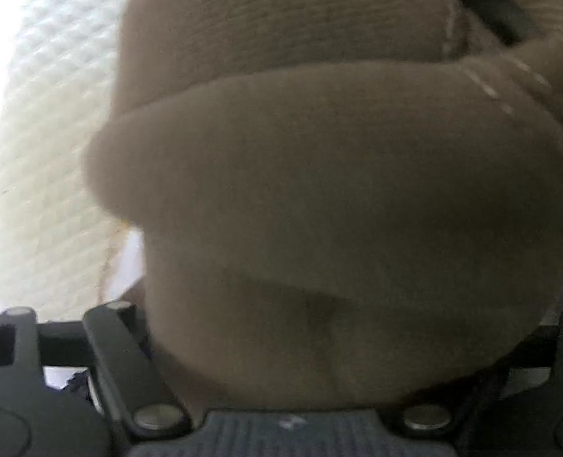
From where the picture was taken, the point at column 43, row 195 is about 108.7 cm away.
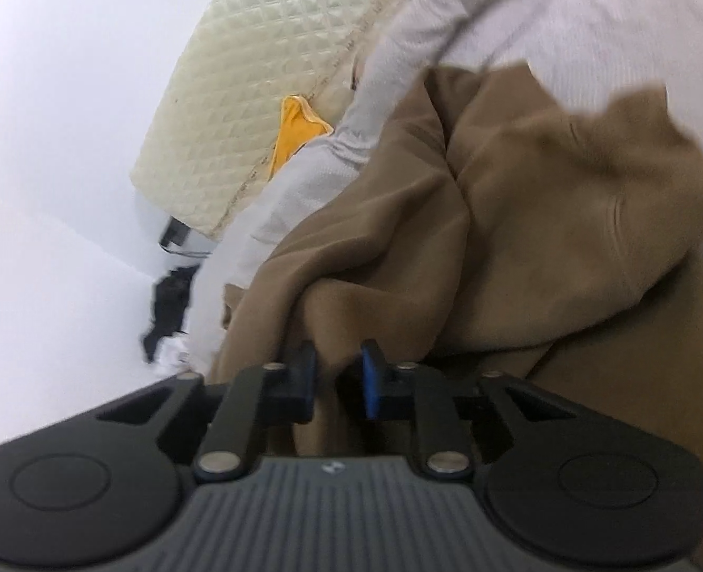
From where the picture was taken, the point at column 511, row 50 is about 44.4 cm away.
